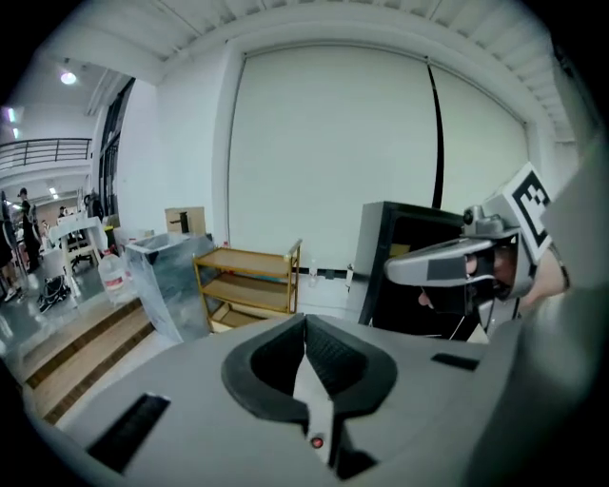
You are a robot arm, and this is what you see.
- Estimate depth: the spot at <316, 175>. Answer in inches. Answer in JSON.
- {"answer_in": 40.2}
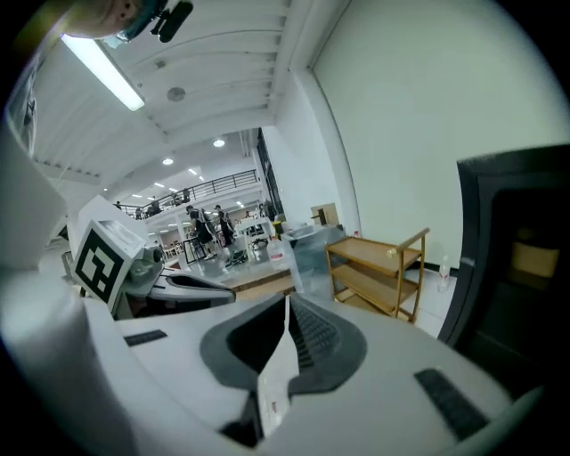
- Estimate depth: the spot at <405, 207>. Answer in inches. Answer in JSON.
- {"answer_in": 29.7}
